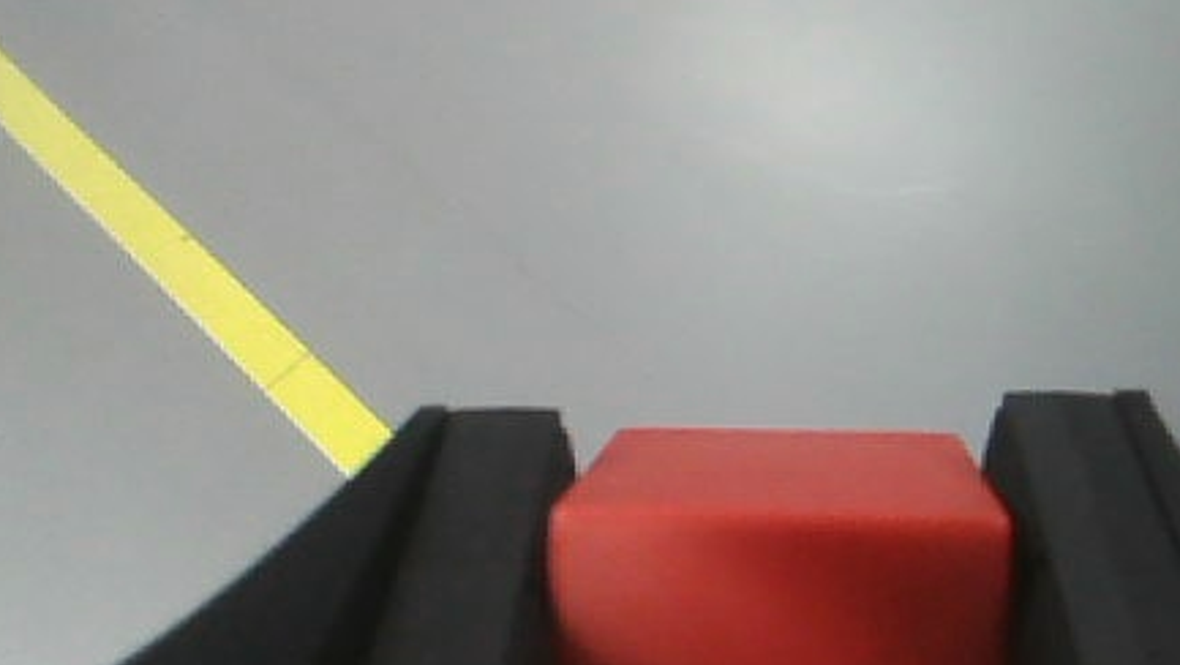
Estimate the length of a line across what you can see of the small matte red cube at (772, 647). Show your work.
Real size: about 3.5 cm
Opposite edges: (560, 647), (1004, 647)
Size in pixels = 1004 - 560 = 444 px
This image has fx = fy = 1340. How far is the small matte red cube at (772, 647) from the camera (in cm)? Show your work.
Distance from the camera = focal length * real size / size in pixels = 1340 * 3.5 / 444 = 10.6 cm
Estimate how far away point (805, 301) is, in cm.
130.0
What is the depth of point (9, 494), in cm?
121.5
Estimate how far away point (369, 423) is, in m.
1.233
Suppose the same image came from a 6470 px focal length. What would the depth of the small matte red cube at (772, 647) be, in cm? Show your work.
Distance from the camera = focal length * real size / size in pixels = 6470 * 3.5 / 444 = 51.0 cm
